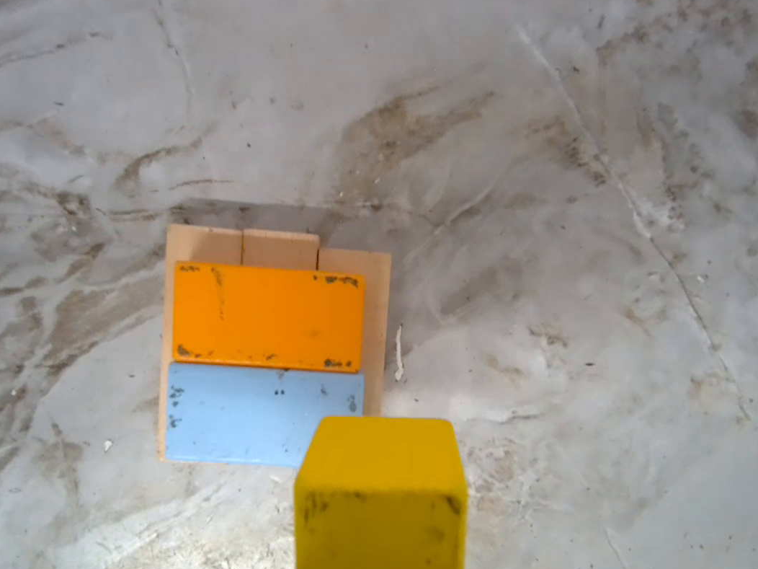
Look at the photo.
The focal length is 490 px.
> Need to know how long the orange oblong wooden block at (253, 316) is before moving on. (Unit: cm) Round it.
Roughly 6 centimetres
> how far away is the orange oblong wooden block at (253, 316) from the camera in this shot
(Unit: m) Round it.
Roughly 0.15 metres
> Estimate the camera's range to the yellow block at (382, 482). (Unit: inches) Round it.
Roughly 3 inches
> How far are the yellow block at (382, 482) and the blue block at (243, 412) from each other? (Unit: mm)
Roughly 83 millimetres
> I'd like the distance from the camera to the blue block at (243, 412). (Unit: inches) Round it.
Roughly 6 inches
